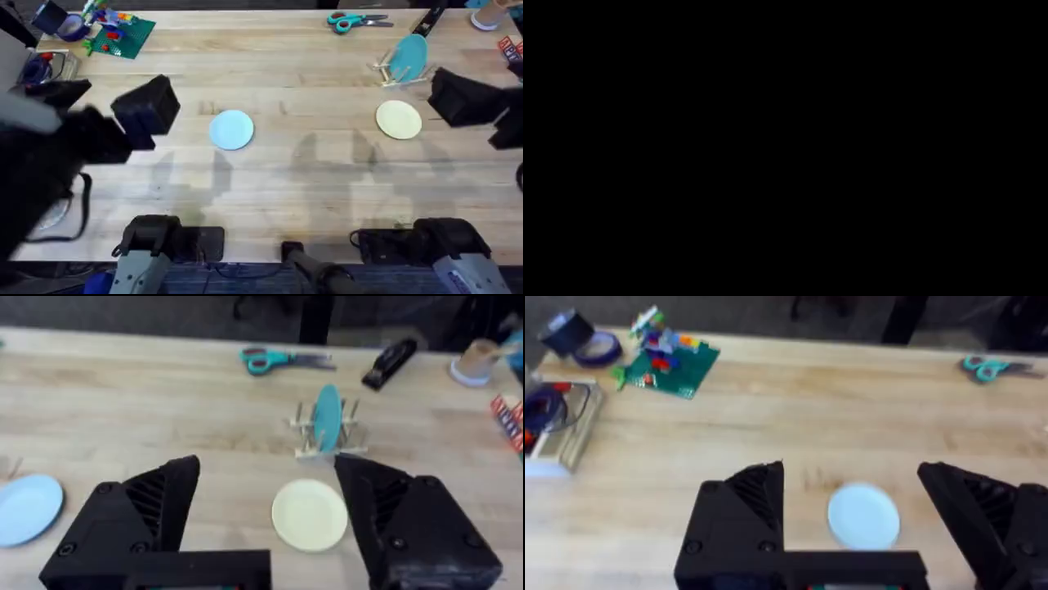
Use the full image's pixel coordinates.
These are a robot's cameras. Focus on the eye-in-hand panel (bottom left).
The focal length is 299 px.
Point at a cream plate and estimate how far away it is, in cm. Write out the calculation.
Location: (309, 515)
Opposite edges: (310, 479), (310, 552)
Size in the image = 552 − 479 = 73 px
True size ≈ 11.5 cm
Distance = focal length × true size ÷ size in the image = 299 × 11.5 ÷ 73 = 47.1 cm
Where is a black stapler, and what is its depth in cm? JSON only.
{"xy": [391, 362], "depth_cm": 60.0}
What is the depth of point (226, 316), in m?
2.346
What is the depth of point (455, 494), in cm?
48.6
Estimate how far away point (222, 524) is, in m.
0.453
